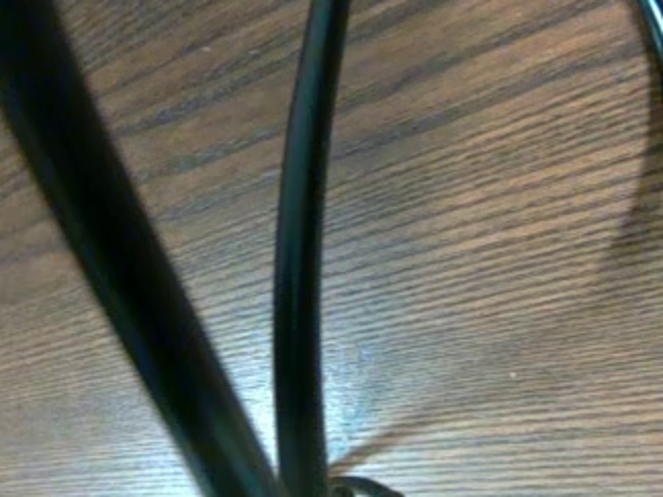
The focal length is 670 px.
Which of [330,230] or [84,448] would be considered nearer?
[330,230]

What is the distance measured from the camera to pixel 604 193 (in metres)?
0.113

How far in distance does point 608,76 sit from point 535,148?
1.7 cm

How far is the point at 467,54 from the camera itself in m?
0.116

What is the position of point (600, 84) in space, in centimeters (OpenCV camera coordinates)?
(4.4, -2.7, 10.7)

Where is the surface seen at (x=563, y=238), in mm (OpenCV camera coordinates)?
(43, -2, 120)

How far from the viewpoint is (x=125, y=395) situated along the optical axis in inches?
7.95

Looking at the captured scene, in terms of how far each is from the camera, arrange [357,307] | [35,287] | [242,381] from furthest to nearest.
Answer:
[35,287]
[242,381]
[357,307]

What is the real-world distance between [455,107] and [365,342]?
58 mm

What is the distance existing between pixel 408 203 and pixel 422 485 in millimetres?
72

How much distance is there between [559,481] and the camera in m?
0.139

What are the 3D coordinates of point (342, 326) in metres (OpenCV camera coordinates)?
(0.003, 0.018, 0.152)

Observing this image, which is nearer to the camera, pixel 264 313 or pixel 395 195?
pixel 395 195

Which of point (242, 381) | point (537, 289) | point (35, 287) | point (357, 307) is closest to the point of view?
point (537, 289)

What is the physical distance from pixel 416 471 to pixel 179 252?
79 millimetres

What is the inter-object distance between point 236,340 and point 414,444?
0.052 metres

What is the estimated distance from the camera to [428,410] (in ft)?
0.488

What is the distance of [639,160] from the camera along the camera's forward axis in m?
0.109

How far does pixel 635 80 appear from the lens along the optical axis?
0.105 metres

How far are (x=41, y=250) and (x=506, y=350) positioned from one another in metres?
0.135

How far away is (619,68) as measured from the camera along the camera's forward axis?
105mm

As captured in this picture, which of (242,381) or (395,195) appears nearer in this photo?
(395,195)

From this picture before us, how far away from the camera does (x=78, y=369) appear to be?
209 mm
